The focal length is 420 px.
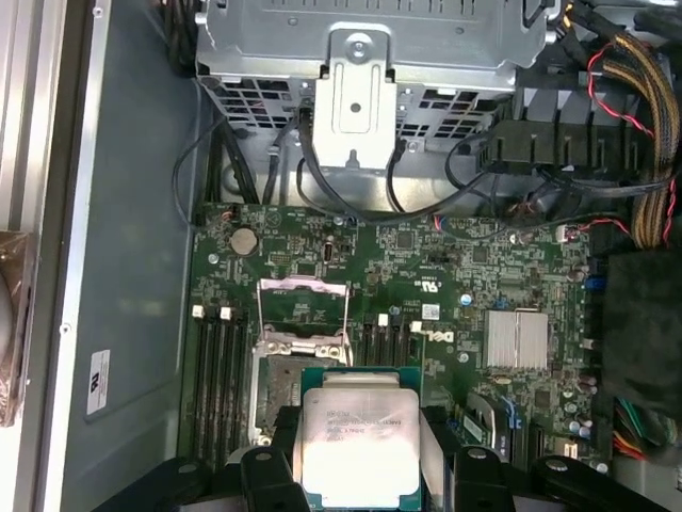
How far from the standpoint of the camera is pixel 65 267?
0.577ft

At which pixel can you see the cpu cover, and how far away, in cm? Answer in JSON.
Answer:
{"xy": [304, 284], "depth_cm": 32.2}

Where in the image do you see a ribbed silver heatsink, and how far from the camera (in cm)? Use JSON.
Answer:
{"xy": [517, 339], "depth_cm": 31.0}

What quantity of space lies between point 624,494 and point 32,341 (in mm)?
208

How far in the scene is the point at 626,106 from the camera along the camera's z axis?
0.823 ft

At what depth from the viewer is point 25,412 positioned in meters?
0.171

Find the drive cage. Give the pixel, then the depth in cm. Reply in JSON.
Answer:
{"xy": [357, 64], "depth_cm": 24.9}

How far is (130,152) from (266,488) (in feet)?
0.622

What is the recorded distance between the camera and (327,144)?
0.807 feet

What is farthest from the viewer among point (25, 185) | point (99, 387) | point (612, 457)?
point (25, 185)

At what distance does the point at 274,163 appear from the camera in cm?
34.2

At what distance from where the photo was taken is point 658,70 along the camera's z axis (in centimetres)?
23.5

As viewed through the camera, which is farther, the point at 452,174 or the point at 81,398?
the point at 452,174

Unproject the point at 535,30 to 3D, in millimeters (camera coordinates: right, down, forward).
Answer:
(95, -111, 202)

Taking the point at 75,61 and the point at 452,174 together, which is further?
the point at 452,174

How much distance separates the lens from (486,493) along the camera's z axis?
0.302ft

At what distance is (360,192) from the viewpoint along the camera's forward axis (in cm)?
34.0

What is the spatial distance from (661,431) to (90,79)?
37.5 cm

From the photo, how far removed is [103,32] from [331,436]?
0.636 feet

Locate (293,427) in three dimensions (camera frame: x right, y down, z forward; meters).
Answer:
(-0.015, 0.054, 0.137)
